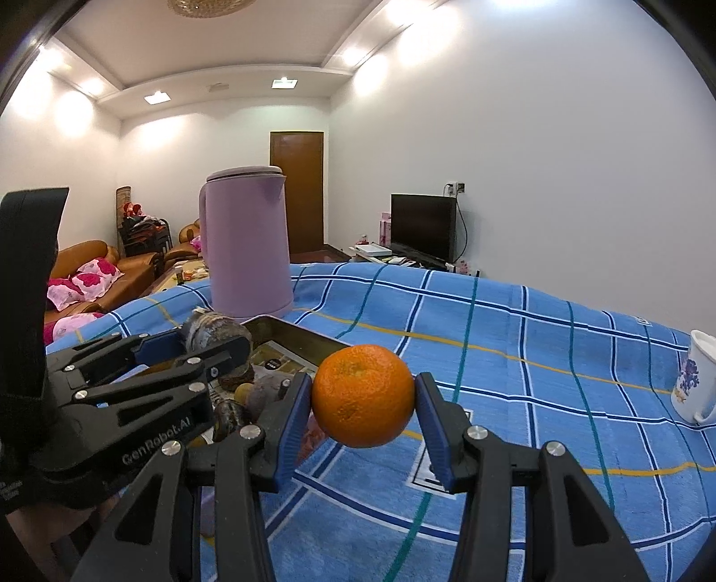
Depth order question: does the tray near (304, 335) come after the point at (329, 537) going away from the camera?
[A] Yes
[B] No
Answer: [A] Yes
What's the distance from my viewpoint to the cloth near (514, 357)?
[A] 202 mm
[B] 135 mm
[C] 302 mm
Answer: [C] 302 mm
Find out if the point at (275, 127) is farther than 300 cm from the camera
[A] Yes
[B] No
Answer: [A] Yes
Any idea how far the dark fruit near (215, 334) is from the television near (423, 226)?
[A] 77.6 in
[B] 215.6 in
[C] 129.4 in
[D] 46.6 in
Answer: [A] 77.6 in
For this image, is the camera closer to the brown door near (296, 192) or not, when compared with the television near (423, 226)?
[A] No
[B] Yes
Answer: [A] No
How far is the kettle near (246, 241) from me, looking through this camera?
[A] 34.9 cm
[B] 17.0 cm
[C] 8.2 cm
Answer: [A] 34.9 cm
